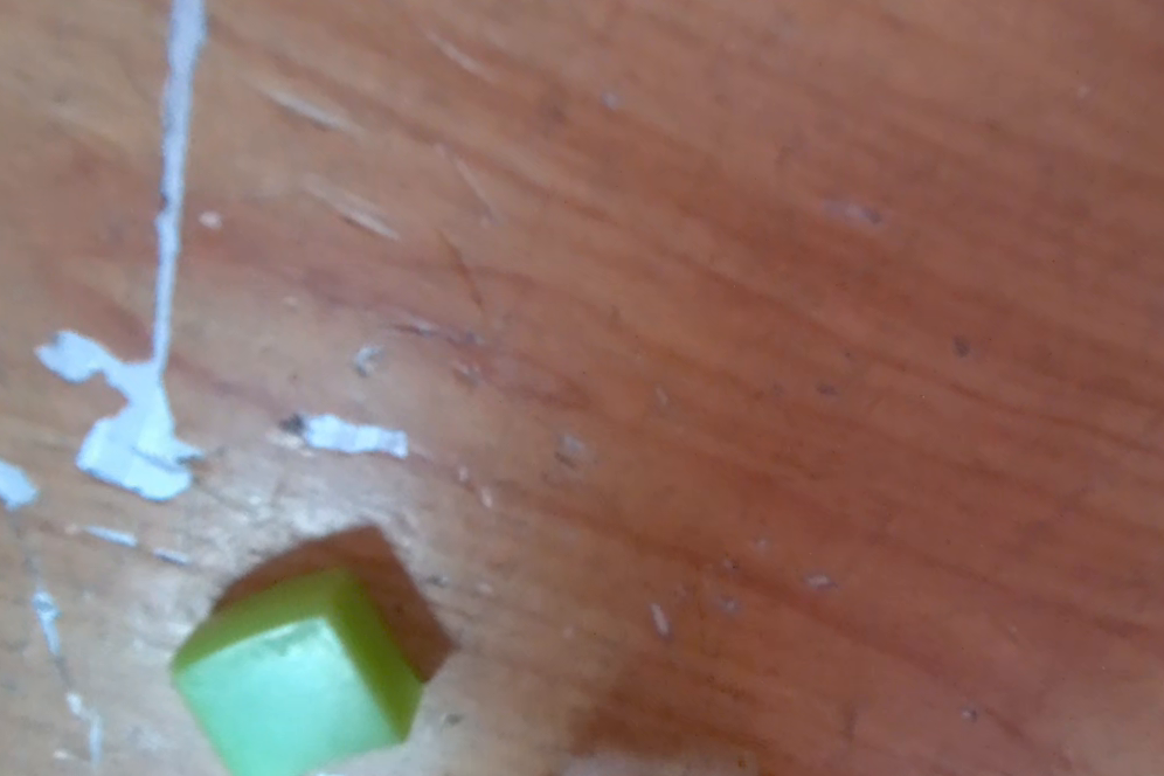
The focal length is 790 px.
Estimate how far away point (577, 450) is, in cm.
8.1
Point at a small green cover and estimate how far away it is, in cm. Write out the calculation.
Position in the image: (296, 683)
Edge pixels: (259, 592), (331, 762)
Span in the image = √((331 - 259)² + (762 - 592)²) = 185 px
Actual span ≈ 1.8 cm
Depth = focal length · actual span / span in the image = 790 · 1.8 / 185 = 7.7 cm
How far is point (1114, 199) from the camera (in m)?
0.08
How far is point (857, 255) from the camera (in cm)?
7.6
